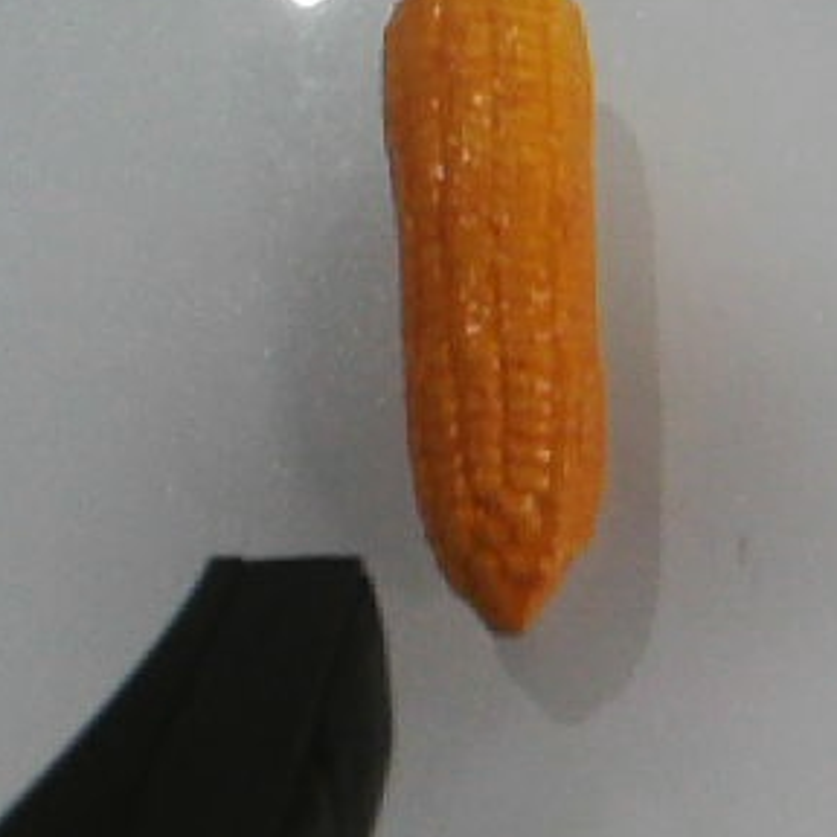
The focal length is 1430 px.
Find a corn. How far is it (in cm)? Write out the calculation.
Location: (483, 45)
Endpoints: (401, 296), (593, 288)
Span in the image = sqrt((593 - 401)**2 + (296 - 288)**2) = 192 px
True span ~ 3.8 cm
Depth = focal length * true span / span in the image = 1430 * 3.8 / 192 = 28.3 cm
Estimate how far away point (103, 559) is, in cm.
30.5
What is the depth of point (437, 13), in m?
0.293
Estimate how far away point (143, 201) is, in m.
0.329
